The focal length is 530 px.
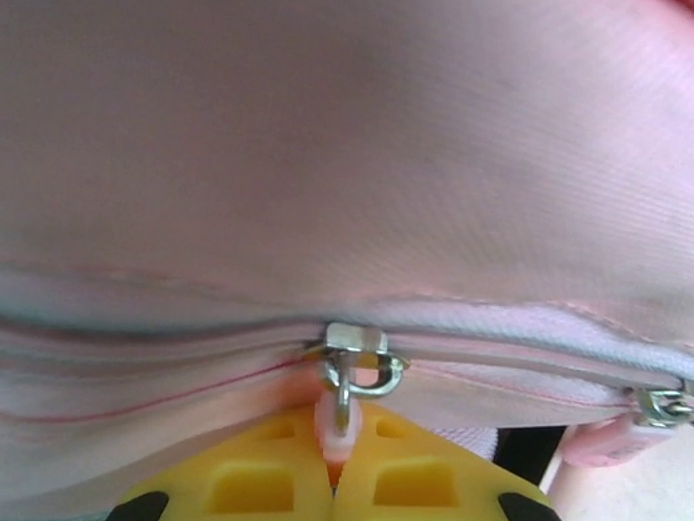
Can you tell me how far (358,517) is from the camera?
61 mm

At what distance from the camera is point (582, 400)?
109 mm

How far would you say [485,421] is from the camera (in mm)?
109

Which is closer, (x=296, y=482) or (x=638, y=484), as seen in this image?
(x=296, y=482)

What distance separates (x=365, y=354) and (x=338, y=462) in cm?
1.7

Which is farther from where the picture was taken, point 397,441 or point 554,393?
point 554,393

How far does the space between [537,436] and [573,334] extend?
4.8 cm

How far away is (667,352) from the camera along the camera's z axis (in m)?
0.104

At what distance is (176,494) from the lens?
0.064 m

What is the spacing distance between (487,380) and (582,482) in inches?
2.01

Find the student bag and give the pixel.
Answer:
(292, 122)

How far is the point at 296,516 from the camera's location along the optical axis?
61mm

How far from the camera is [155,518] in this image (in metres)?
0.059

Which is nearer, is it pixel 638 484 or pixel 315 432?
pixel 315 432

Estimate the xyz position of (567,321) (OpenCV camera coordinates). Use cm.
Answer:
(3.9, 1.1, 9.5)

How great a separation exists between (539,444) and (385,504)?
2.97 inches

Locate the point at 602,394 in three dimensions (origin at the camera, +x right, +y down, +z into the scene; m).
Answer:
(0.052, 0.027, 0.109)

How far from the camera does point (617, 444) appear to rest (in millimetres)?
125
